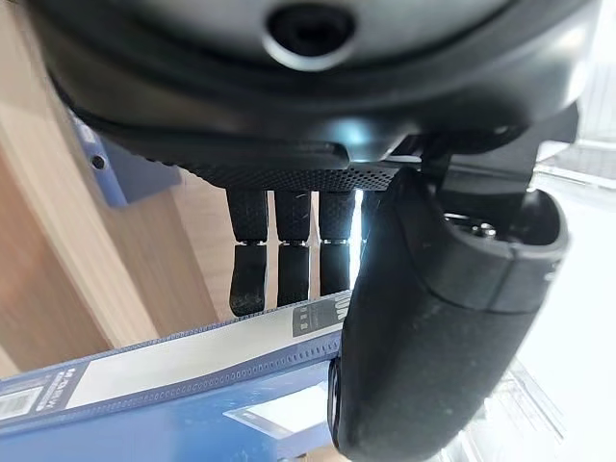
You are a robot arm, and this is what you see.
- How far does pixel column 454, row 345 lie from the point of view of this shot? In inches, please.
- 2.5 in
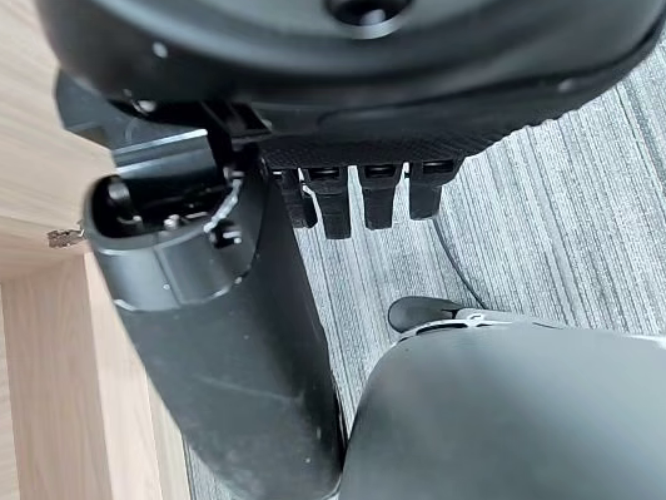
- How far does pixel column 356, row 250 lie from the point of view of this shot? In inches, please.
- 24.8 in
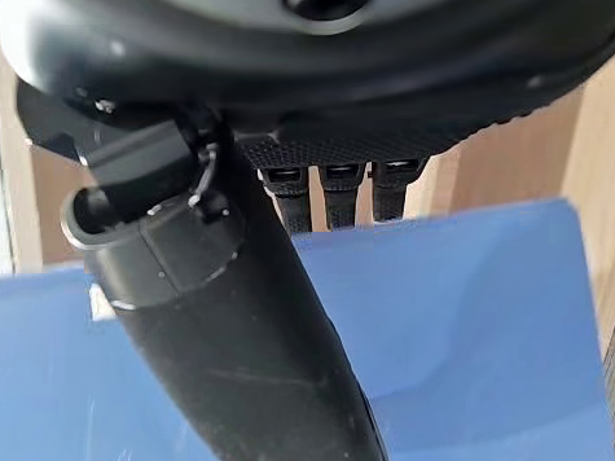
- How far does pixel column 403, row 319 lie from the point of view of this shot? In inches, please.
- 4.6 in
